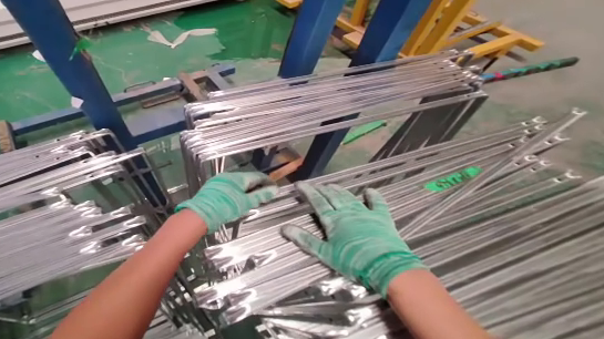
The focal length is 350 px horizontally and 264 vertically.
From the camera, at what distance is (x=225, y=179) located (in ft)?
1.49

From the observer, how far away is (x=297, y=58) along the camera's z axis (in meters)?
0.68

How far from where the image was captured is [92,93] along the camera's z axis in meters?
0.44

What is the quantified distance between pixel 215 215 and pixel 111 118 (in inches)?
11.87

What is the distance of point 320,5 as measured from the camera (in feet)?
1.74

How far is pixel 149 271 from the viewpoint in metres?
0.36

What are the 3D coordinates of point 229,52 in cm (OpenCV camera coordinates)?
(-43.0, -93.3, 196.7)

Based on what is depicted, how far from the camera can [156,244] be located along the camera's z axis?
385mm

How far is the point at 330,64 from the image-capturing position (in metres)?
1.79

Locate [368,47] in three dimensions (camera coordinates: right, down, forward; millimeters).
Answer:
(131, -316, 682)

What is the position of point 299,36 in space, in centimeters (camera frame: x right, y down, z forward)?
(-0.1, -32.4, 61.3)

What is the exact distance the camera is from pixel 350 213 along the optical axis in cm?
46.5

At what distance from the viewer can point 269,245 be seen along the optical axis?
0.47 meters
